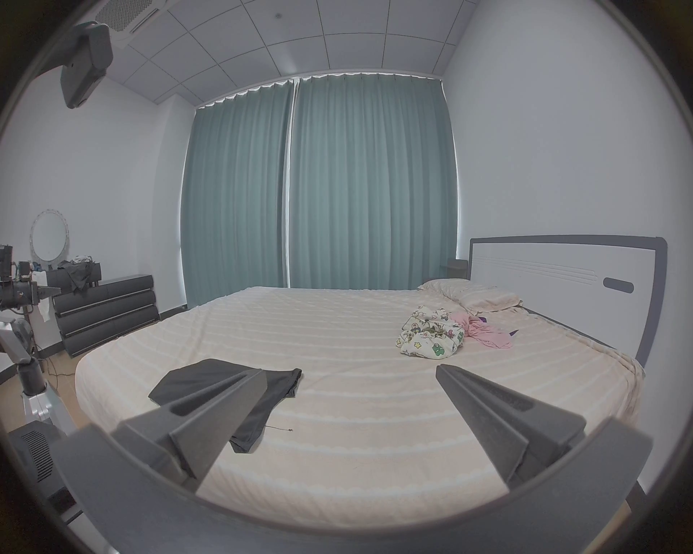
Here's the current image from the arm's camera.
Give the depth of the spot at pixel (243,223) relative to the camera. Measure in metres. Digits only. 1.90
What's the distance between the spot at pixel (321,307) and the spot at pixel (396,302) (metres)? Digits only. 0.47
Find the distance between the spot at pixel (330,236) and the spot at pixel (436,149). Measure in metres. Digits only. 1.50
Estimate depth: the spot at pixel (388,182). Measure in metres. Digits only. 1.74
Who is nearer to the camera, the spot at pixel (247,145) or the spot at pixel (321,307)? spot at pixel (321,307)
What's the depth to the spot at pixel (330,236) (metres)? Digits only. 1.87
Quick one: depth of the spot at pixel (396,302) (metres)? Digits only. 1.15
